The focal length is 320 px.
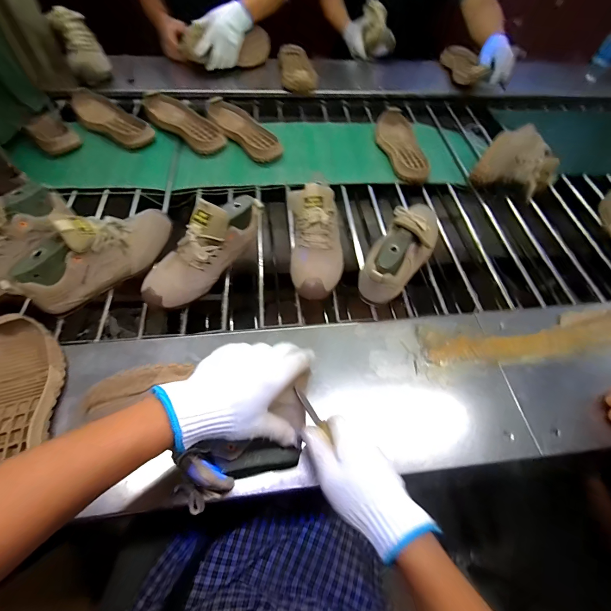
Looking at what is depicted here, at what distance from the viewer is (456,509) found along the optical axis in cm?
96.3

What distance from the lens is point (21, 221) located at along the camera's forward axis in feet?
1.810

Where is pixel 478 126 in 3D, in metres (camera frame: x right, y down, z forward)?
(0.554, -0.575, 1.015)

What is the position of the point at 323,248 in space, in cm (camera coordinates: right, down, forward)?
(3.3, -10.6, 59.2)

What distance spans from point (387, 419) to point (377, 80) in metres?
1.144

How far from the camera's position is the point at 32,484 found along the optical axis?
241 mm

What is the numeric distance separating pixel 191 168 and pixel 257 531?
2.625ft

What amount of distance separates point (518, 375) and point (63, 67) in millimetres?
1502

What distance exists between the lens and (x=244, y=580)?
45.2cm

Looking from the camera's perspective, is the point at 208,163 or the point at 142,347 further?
the point at 208,163

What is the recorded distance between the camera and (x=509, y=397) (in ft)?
1.622

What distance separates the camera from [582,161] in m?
1.017

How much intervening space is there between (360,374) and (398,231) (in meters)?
0.265

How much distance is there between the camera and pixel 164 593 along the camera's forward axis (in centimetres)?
43.3

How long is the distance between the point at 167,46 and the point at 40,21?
13.07 inches

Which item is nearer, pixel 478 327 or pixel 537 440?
pixel 537 440

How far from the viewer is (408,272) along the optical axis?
582 millimetres

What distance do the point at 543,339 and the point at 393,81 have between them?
39.41 inches

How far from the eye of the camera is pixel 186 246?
0.560 metres

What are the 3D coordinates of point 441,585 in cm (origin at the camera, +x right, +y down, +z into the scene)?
(12.7, 26.2, 29.6)

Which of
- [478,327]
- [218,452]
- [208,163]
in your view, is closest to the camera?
[218,452]

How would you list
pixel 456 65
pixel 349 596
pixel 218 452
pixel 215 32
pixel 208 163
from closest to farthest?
pixel 218 452
pixel 349 596
pixel 208 163
pixel 215 32
pixel 456 65

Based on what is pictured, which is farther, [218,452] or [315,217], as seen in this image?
[315,217]
